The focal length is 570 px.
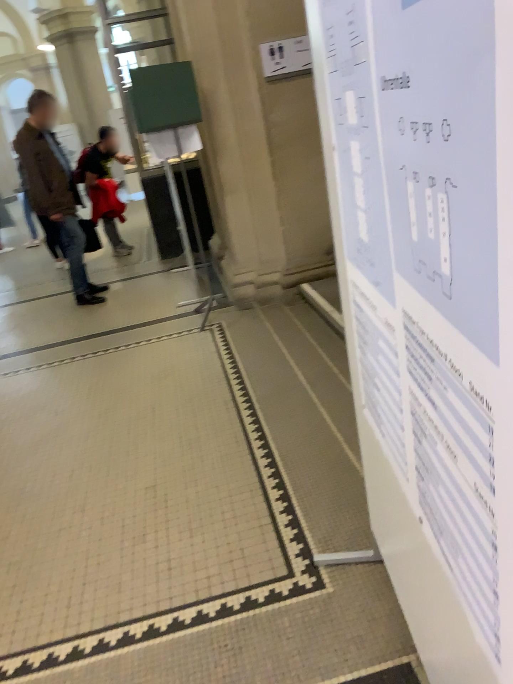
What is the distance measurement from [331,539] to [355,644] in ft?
1.38

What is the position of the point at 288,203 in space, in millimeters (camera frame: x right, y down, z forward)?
(231, -1019, 4242)

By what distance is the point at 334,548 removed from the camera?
1.97 metres

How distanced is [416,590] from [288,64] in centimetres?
359

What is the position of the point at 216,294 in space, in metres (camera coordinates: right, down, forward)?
(-0.36, -0.40, 4.95)

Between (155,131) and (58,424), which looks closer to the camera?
(58,424)

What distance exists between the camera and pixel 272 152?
4.14 m

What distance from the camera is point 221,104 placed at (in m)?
4.17

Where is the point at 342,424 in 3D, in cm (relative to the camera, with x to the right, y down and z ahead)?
(40, 41, 273)

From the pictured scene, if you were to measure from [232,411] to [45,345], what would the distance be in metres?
2.19

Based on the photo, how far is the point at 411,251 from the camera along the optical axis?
79cm

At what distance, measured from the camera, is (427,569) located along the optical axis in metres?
1.08

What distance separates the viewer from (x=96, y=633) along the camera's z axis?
5.97 ft

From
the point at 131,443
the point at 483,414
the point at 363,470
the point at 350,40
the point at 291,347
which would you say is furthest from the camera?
the point at 291,347

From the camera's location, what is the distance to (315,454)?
2520mm

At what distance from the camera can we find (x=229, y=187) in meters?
4.43

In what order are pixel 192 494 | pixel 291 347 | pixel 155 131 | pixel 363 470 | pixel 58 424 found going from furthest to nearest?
pixel 155 131
pixel 291 347
pixel 58 424
pixel 192 494
pixel 363 470

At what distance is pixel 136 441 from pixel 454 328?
2454 mm

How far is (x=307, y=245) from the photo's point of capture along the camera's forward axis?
4.37 metres

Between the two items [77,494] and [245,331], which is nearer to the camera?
[77,494]

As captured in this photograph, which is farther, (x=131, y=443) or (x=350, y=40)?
(x=131, y=443)

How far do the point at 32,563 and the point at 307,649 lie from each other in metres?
1.15

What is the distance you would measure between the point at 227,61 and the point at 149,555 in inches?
131
